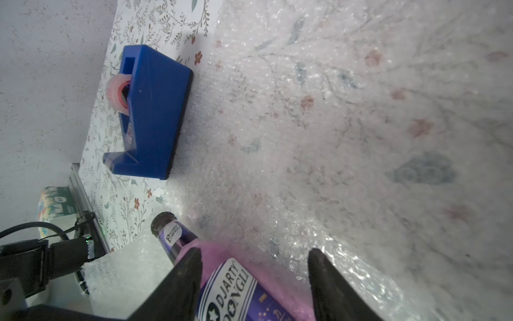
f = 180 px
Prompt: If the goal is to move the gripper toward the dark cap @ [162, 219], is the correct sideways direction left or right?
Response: Left.

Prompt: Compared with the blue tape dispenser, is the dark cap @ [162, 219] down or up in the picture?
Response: Down.

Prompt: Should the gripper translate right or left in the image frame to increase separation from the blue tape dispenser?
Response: Right.

